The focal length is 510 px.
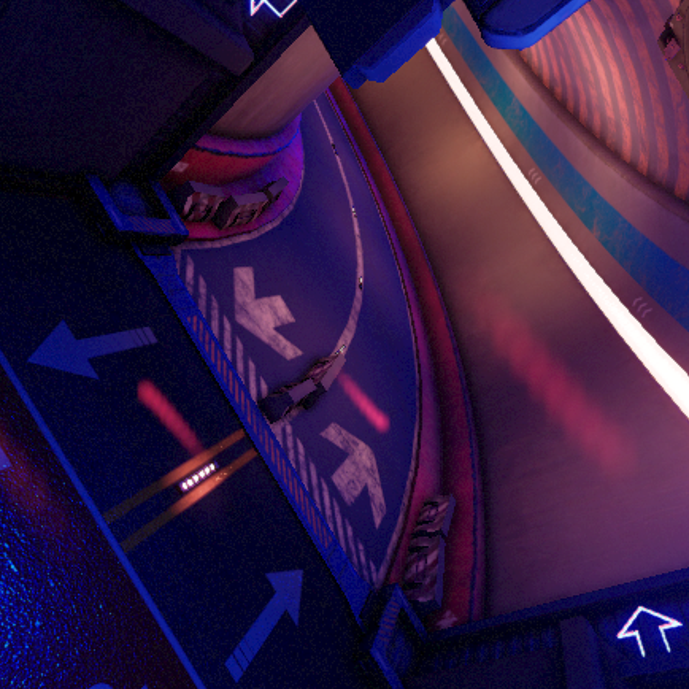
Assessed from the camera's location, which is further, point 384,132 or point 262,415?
point 384,132

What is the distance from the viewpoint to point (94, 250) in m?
9.57

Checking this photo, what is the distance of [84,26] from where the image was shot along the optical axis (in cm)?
720

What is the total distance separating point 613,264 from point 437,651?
2003 centimetres

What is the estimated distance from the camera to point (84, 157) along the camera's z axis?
31.2 ft

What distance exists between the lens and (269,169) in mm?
21072

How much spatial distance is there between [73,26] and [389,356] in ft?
56.0

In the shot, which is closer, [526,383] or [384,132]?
[526,383]

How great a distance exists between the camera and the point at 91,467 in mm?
6896

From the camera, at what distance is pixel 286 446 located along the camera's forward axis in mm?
11706

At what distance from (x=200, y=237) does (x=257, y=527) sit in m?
7.67

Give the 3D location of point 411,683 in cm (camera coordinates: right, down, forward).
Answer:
(141, 713, 1009)

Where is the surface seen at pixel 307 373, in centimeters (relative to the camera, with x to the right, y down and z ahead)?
(-113, 90, 1458)

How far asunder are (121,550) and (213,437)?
3276mm

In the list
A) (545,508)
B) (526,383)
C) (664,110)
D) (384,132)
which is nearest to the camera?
(545,508)

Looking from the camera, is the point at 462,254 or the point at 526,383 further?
the point at 462,254

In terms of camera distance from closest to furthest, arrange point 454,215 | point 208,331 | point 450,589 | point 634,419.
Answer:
point 208,331, point 450,589, point 634,419, point 454,215

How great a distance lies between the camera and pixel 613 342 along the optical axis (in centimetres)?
2201

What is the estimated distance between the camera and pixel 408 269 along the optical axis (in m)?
35.8

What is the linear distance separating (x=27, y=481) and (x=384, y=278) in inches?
966

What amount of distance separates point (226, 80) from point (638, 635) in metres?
13.2

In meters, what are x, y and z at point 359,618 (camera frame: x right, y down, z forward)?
(0.32, 5.88, 10.34)

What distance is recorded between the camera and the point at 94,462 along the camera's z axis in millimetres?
6986
